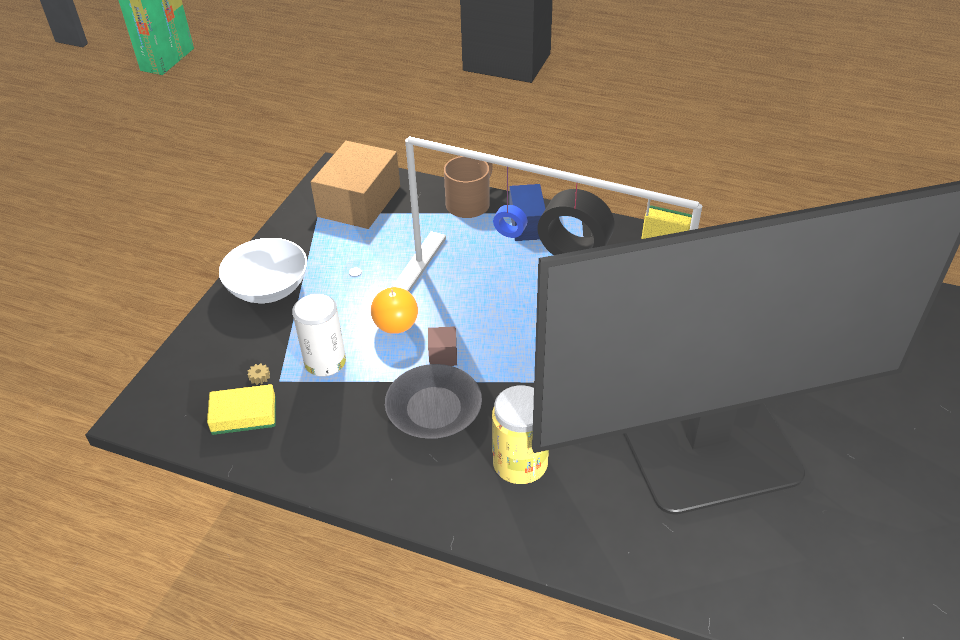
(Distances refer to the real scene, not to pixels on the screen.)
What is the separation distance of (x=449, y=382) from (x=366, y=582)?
0.683 m

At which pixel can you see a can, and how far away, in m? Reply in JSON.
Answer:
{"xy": [319, 334], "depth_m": 1.363}

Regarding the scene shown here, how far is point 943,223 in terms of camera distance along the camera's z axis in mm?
1087

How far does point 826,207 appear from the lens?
3.358 feet

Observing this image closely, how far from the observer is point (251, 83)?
3.301 meters

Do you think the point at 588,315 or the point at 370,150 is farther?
the point at 370,150

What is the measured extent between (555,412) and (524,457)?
0.369 feet

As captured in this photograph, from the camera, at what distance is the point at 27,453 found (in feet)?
7.029

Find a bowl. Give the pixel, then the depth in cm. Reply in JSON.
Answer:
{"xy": [263, 269], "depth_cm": 160.5}

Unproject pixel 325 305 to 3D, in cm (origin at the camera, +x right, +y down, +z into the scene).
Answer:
(-23.0, -2.2, 137.0)

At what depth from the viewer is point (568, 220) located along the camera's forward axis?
1695mm

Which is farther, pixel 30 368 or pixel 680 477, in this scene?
pixel 30 368

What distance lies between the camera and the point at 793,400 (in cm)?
138.2

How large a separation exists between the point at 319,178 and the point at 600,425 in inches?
29.82

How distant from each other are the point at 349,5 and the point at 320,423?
9.068ft

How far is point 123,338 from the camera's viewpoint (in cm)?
240.3

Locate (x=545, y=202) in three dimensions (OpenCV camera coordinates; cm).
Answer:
(12.4, -22.2, 173.6)

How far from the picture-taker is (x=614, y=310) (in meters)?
1.048

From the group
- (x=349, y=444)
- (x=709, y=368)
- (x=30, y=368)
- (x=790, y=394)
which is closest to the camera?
(x=709, y=368)
